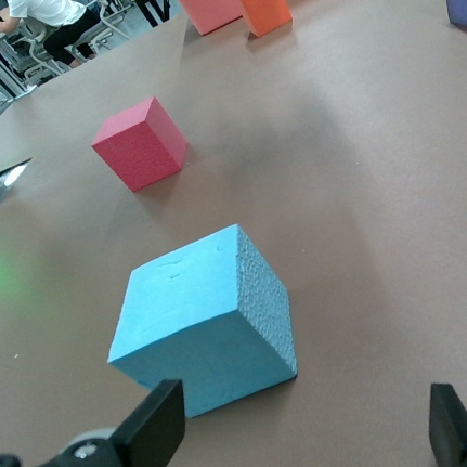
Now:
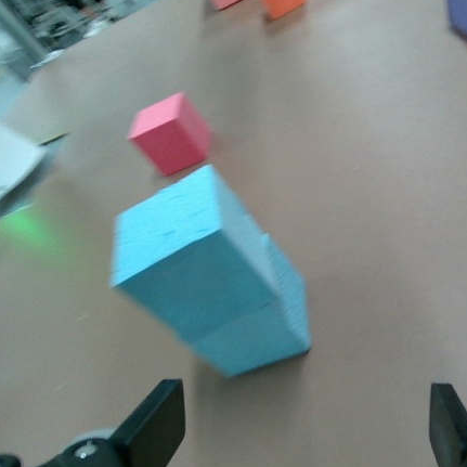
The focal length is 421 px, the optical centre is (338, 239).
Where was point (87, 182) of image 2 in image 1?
[45, 205]
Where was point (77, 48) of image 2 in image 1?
[52, 82]
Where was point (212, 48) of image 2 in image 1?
[193, 67]
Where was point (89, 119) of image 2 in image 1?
[56, 143]
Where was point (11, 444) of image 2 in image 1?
out of view
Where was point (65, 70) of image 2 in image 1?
[38, 102]
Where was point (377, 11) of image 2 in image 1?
[368, 19]
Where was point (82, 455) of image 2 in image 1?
on the gripper
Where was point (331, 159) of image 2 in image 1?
[325, 158]
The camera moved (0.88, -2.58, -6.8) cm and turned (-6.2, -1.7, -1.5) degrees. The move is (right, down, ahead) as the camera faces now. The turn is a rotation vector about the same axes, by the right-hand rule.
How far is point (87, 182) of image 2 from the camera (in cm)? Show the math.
Same point in image 1: (45, 205)
Lens distortion: small
Corrected for the turn = (45, 205) rotated by (6.2, 1.7, 1.5) degrees = (60, 152)
Shift in y = 152 − 182 = -30 px
Pixels from centre = 152 − 239 = -87 px
Depth = (focal length × move down − pixels from centre × move ahead) / shift = (421 × (-2.58) − (-87) × (-6.8)) / (-30) = (-1086.18 − 591.6) / (-30) = -1677.78 / (-30) = 55.9 cm
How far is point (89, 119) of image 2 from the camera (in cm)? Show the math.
Same point in image 1: (56, 143)
Lens distortion: small
Corrected for the turn = (56, 143) rotated by (6.2, 1.7, 1.5) degrees = (68, 89)
Shift in y = 89 − 119 = -30 px
Pixels from centre = 89 − 239 = -150 px
Depth = (focal length × move down − pixels from centre × move ahead) / shift = (421 × (-2.58) − (-150) × (-6.8)) / (-30) = (-1086.18 − 1020) / (-30) = -2106.18 / (-30) = 70.2 cm
